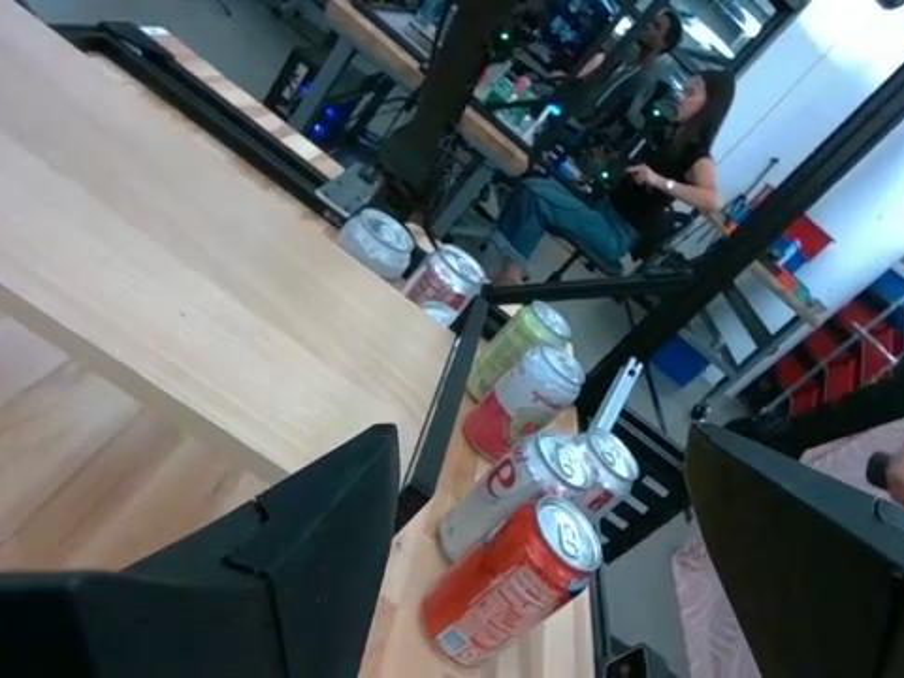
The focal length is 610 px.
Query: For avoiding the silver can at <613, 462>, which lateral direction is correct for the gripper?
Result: left
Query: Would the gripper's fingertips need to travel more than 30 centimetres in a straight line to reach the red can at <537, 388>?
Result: Yes
